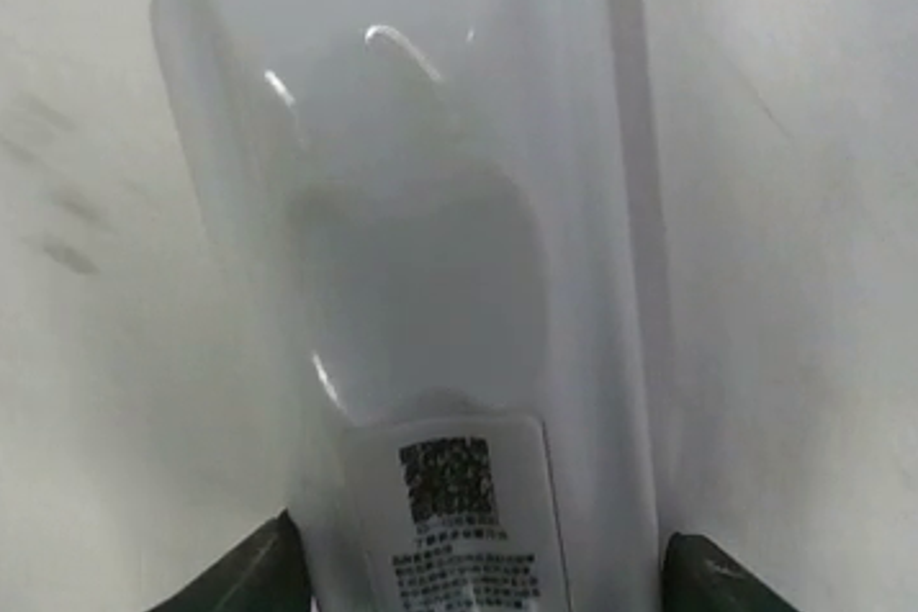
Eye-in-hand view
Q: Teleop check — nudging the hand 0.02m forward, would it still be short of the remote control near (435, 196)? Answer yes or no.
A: no
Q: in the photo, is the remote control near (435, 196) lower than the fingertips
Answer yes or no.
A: no
